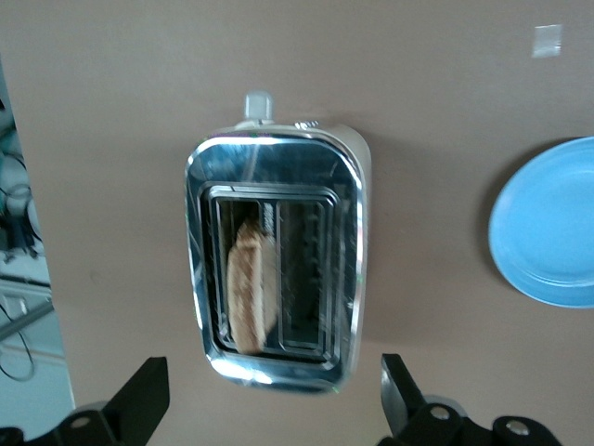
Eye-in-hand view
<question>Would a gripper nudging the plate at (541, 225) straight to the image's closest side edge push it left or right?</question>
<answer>right</answer>
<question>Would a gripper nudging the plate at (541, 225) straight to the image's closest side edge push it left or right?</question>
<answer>right</answer>
